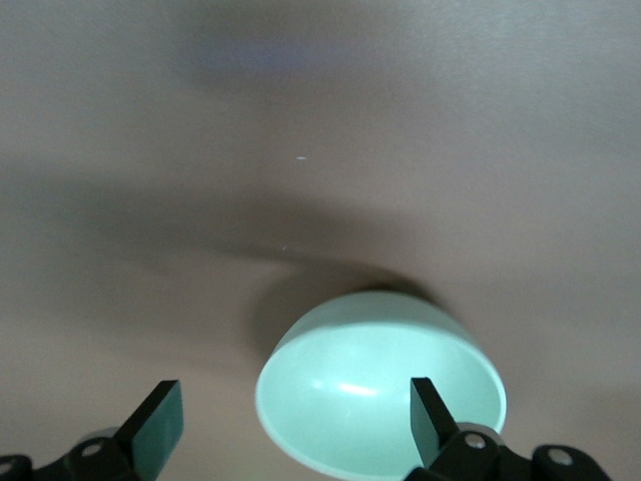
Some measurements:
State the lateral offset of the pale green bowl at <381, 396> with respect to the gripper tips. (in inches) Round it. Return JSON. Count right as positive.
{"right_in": 2}

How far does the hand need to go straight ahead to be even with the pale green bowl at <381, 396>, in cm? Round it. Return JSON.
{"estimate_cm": 10}

